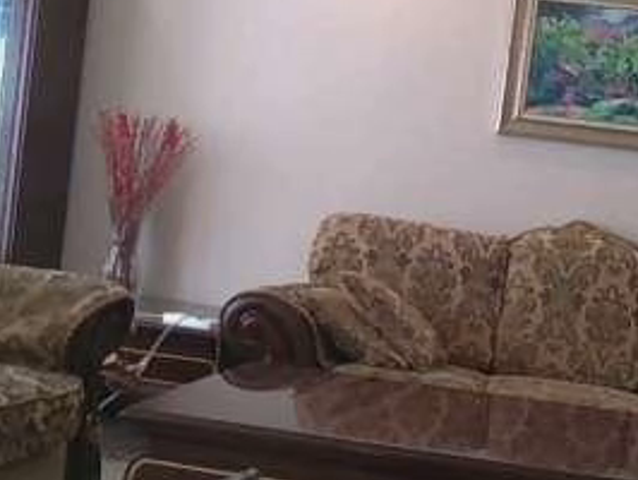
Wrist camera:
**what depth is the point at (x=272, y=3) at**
401.3 cm.

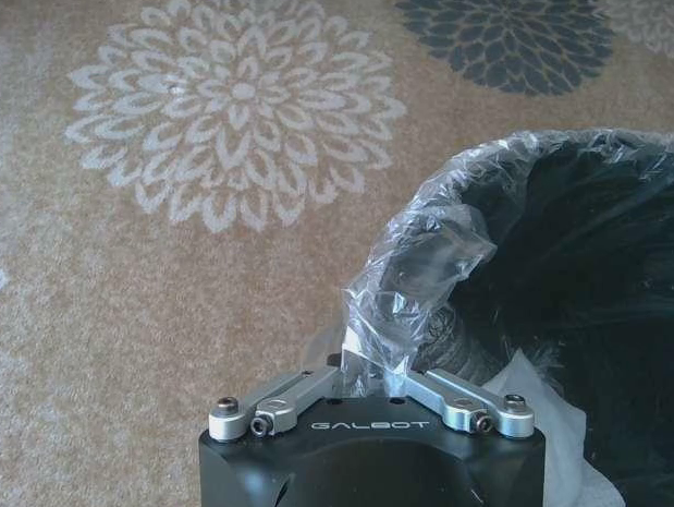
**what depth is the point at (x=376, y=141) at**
59.2 cm.

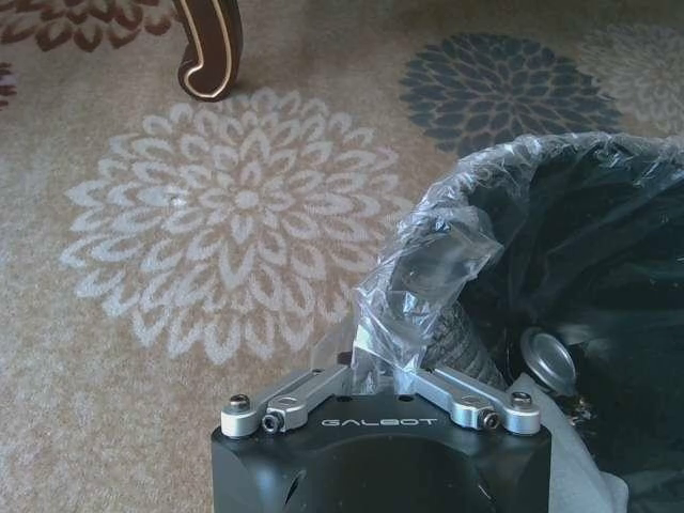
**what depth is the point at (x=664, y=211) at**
20.6 cm.

